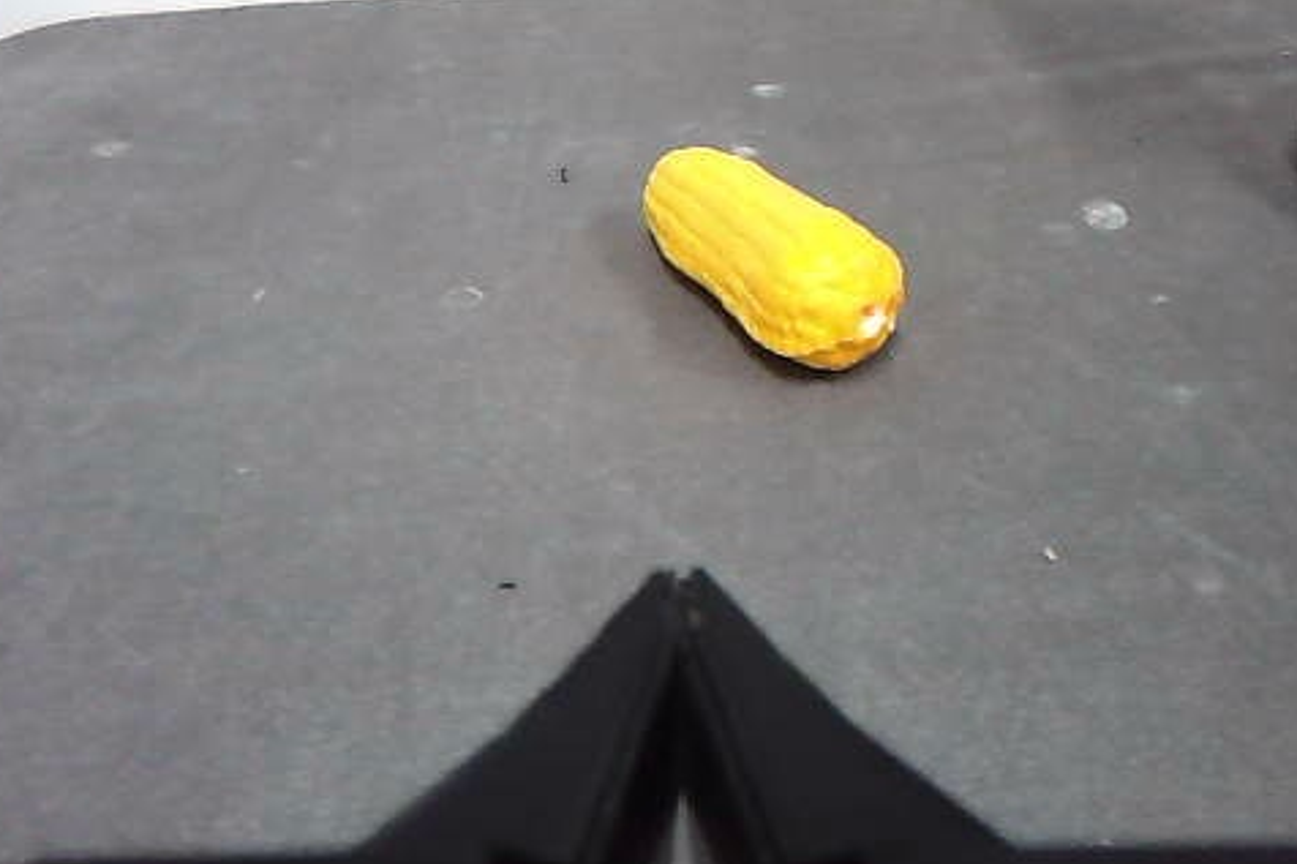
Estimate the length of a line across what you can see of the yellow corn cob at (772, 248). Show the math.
Physical size ≈ 4.7 cm
Edge pixels: (734, 316), (805, 193)
Size in the image = √((805 − 734)² + (316 − 193)²) = 142 px
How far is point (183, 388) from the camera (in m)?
0.391
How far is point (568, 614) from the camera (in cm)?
29.8
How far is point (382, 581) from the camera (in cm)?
31.1
